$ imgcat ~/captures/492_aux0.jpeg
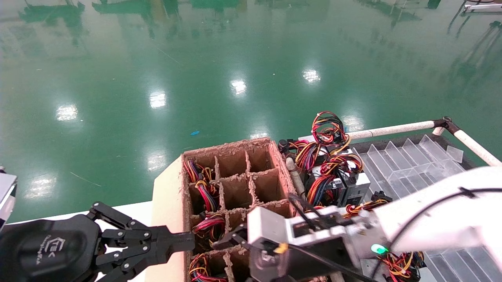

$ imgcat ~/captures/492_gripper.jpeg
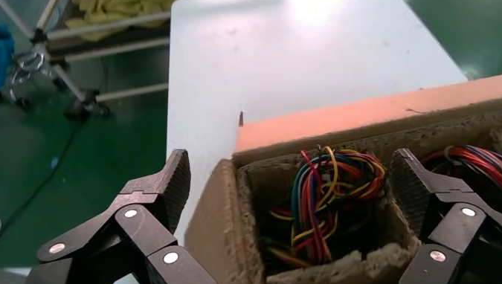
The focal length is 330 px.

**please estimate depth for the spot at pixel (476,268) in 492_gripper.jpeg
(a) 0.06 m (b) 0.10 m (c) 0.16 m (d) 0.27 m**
b

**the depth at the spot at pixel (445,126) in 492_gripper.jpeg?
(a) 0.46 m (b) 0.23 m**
b

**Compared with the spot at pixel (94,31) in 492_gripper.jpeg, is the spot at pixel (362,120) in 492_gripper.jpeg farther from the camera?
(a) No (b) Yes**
a

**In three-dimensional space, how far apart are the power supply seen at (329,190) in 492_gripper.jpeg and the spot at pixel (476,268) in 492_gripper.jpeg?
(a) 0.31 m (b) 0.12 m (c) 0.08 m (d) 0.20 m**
b

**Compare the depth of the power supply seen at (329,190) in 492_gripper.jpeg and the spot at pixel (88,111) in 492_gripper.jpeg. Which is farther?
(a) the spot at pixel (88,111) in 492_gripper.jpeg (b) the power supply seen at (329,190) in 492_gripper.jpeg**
a

